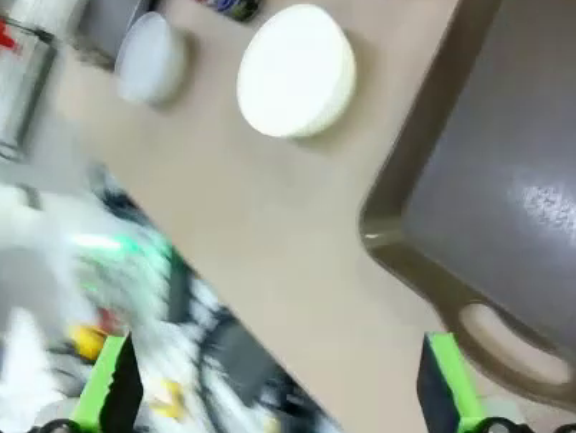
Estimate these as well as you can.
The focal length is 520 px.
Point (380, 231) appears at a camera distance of 37.1 cm.
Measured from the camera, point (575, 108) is 29.2 cm away.
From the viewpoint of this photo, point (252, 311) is 47.6 cm away.
